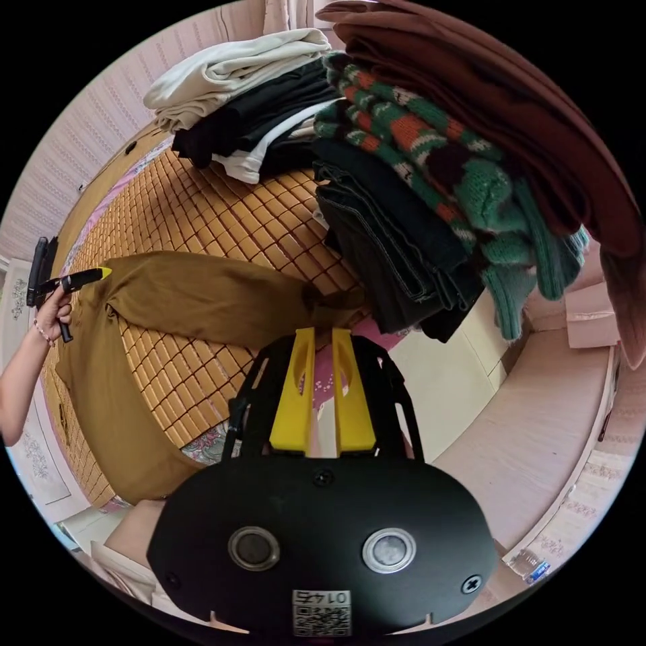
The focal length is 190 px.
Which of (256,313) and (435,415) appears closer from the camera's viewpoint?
(256,313)

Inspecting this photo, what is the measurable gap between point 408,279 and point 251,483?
16.5cm

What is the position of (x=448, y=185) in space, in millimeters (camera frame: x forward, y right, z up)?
(83, 79, 92)

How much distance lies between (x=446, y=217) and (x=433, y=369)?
0.95 m

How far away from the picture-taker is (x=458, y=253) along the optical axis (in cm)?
10.4

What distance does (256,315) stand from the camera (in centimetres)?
22.4

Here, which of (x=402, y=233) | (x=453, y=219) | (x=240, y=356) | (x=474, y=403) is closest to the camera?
(x=453, y=219)

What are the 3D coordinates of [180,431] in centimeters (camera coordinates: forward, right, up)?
(21.0, -21.6, -15.1)

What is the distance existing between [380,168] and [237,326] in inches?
8.96

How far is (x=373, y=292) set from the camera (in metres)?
0.18

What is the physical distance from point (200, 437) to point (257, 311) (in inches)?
8.01

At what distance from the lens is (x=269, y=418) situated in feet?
0.22

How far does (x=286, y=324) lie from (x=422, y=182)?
19.7 centimetres

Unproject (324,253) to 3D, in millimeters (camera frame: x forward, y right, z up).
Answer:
(233, -1, 99)

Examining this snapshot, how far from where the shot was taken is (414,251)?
133 millimetres

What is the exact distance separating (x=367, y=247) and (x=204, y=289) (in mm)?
214

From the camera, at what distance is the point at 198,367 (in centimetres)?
22.1

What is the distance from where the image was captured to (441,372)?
87.2 cm

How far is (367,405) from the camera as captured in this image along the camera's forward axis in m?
0.07

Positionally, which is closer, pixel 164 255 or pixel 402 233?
pixel 402 233

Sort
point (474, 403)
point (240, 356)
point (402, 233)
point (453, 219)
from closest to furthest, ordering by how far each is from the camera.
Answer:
point (453, 219), point (402, 233), point (240, 356), point (474, 403)

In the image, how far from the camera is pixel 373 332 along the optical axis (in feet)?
0.73

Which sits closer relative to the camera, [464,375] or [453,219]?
[453,219]
